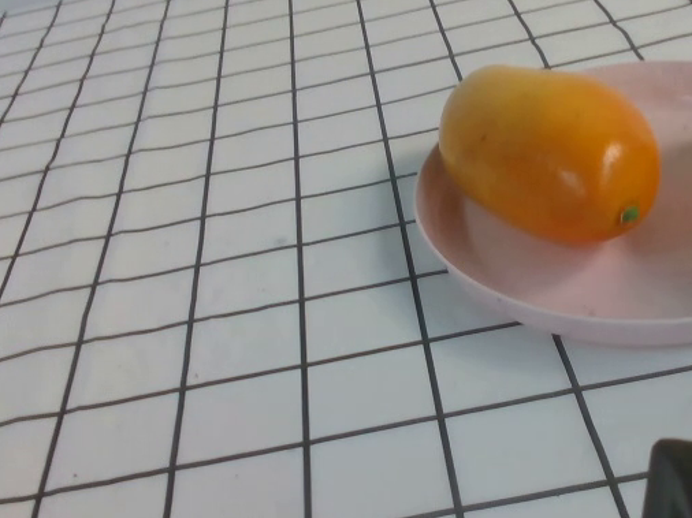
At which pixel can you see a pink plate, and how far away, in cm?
column 618, row 309, 30.1cm

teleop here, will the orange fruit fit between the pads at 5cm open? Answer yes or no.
No.

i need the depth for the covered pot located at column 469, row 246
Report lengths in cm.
Not found.

